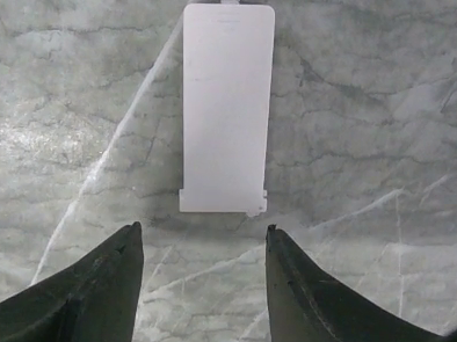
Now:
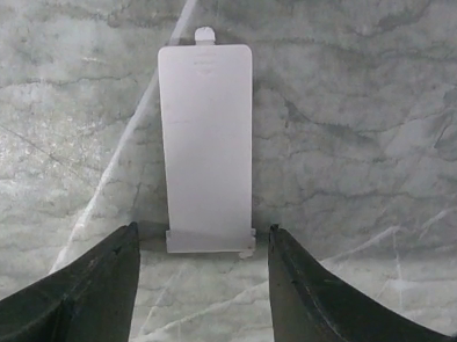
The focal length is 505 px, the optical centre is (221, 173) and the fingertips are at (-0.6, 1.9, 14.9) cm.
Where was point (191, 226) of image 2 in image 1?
[204, 182]
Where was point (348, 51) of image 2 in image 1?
[364, 13]
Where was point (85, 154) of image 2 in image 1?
[101, 105]
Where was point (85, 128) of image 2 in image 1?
[103, 78]
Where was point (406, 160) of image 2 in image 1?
[413, 124]
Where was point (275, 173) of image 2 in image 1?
[287, 131]
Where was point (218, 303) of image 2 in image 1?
[223, 261]
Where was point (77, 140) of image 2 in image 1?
[94, 91]
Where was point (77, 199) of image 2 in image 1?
[90, 151]
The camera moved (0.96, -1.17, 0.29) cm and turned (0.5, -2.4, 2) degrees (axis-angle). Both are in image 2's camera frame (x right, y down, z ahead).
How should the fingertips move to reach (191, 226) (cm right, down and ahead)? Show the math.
Same point in image 1: (204, 182)
Lens distortion: small
Corrected for the turn = (204, 182) rotated by (-0.5, 2.4, -2) degrees = (226, 187)
Shift in y = 187 − 226 = -39 px
Pixels from centre = 187 − 173 = 14 px
Depth = (focal length × move down − pixels from centre × move ahead) ÷ shift = (505 × (-1.17) − 14 × 0.29) ÷ (-39) = (-590.85 − 4.06) ÷ (-39) = -594.91 ÷ (-39) = 15.3 cm
Right of the camera = (x − centre x) × depth ÷ focal length = (191 − 221) × 15.3 ÷ 505 = -0.9 cm
Down from the camera = (y − centre y) × depth ÷ focal length = (226 − 173) × 15.3 ÷ 505 = 1.6 cm
Offset = (right, down, depth) − fingertips = (-0.9, 1.6, 15.3) − (-0.6, 1.9, 14.9) = (-0.3, -0.3, 0.4) cm
Is that point where the fingertips would close? yes
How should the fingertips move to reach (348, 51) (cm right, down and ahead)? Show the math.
Same point in image 1: (364, 13)
Lens distortion: small
Corrected for the turn = (364, 13) rotated by (-0.5, 2.4, -2) degrees = (381, 11)
Shift in y = 11 − 51 = -40 px
Pixels from centre = 11 − 173 = -162 px
Depth = (focal length × move down − pixels from centre × move ahead) ÷ shift = (505 × (-1.17) − (-162) × 0.29) ÷ (-40) = (-590.85 − (-46.98)) ÷ (-40) = -543.87 ÷ (-40) = 13.6 cm
Right of the camera = (x − centre x) × depth ÷ focal length = (348 − 221) × 13.6 ÷ 505 = 3.4 cm
Down from the camera = (y − centre y) × depth ÷ focal length = (51 − 173) × 13.6 ÷ 505 = -3.3 cm
Offset = (right, down, depth) − fingertips = (3.4, -3.3, 13.6) − (-0.6, 1.9, 14.9) = (4.0, -5.2, -1.3) cm
Is that point where the fingertips would close? no
